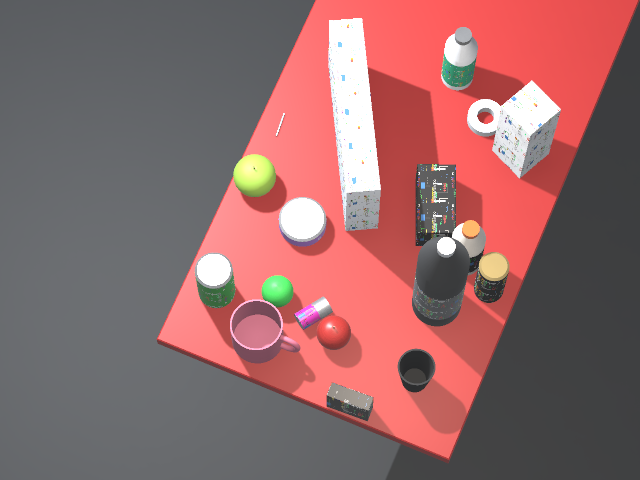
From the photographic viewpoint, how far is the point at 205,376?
4.625 meters

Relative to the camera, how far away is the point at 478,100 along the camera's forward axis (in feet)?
12.681

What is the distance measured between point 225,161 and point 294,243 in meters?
1.040

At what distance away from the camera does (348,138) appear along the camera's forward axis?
11.962 ft

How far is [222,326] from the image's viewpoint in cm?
374.4

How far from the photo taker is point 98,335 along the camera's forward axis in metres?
4.655

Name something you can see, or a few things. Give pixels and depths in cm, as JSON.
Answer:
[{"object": "box", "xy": [525, 129], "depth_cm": 364.0}, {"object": "can", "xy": [302, 221], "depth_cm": 377.1}]

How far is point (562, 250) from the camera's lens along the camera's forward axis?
15.484 feet

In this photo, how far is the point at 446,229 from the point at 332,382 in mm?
344

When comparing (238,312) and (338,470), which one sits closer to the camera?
(238,312)

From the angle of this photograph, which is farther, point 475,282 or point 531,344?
point 531,344

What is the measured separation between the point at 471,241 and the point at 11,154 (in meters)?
1.514

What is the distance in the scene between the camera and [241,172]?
3770mm

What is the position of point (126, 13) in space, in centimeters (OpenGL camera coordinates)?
(-44.9, 52.5, -491.0)

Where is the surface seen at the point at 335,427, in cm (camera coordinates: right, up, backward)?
(3.4, -40.6, -458.7)

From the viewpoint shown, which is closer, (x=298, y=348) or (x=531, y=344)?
(x=298, y=348)

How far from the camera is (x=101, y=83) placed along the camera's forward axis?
4852 millimetres

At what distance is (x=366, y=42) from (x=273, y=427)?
1.035 meters
